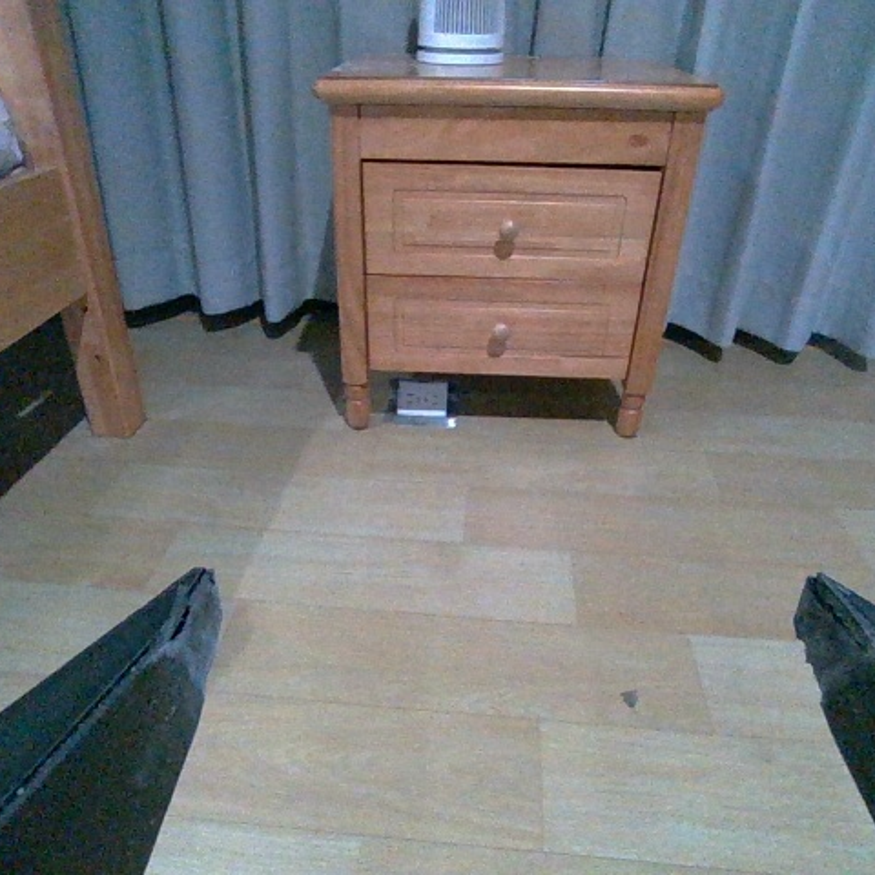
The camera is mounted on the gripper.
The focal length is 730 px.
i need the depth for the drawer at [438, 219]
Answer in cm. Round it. 93 centimetres
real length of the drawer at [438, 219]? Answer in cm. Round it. 37 centimetres
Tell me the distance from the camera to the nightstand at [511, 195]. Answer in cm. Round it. 92 centimetres
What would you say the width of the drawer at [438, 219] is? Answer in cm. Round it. 14 centimetres
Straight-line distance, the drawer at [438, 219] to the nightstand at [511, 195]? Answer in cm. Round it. 10 centimetres
